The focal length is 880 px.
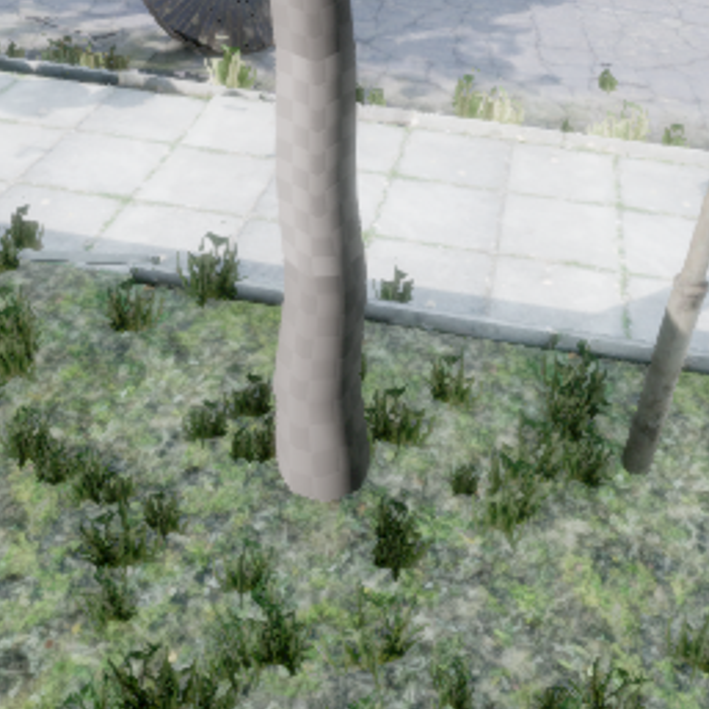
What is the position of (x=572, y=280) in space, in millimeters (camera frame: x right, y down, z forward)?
(1669, -597, 6588)

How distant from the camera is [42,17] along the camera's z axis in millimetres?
10140

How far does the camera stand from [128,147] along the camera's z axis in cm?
791

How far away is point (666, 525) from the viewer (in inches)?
192

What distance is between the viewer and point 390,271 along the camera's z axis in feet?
21.6

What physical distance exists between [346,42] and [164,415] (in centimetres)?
278

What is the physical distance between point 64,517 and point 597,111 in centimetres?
666

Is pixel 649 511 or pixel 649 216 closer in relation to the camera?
pixel 649 511

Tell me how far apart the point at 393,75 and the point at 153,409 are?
17.8 feet

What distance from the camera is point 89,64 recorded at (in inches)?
354

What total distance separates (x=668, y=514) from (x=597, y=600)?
2.45 feet

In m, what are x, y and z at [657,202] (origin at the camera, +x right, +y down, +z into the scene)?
(2.69, -1.37, 7.51)

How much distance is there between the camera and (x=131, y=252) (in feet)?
21.9

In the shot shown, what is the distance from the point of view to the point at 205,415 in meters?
5.26

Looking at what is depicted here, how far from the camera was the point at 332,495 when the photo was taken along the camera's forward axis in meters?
4.95

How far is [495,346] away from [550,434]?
127 centimetres

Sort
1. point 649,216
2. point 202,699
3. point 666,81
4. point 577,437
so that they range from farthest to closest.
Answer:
point 666,81
point 649,216
point 577,437
point 202,699

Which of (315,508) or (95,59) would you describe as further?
(95,59)

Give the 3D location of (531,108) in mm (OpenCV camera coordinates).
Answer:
(1859, -2599, 8875)

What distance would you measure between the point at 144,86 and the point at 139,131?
3.03ft

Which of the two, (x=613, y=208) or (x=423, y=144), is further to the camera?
(x=423, y=144)

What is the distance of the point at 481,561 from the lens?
15.4ft

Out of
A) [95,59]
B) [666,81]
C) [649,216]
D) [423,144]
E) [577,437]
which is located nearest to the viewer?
[577,437]
